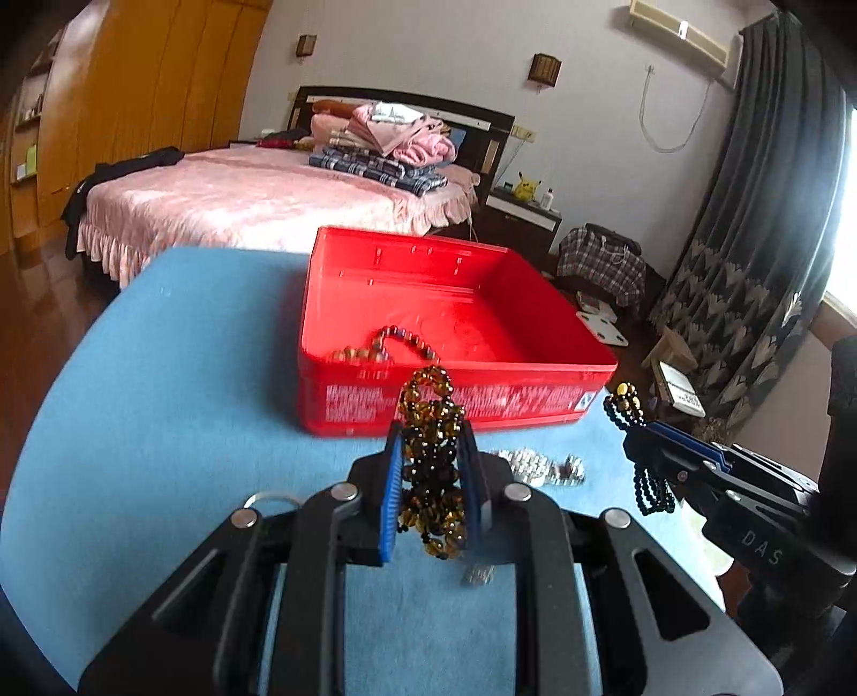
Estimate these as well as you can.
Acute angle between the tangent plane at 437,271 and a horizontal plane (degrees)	89
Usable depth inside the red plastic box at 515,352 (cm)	6.5
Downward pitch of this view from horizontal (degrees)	36
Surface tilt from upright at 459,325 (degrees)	89
